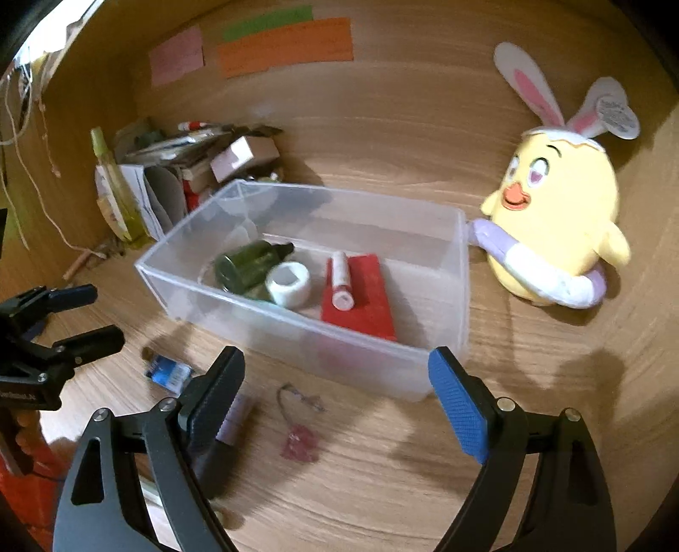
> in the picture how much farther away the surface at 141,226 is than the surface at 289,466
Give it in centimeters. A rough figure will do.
20
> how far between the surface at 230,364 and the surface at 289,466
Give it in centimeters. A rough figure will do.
10
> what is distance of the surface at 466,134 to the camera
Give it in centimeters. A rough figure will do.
25
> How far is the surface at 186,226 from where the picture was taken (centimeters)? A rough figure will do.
23
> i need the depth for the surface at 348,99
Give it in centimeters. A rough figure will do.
27
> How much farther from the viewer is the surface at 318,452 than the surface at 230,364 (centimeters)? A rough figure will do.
6
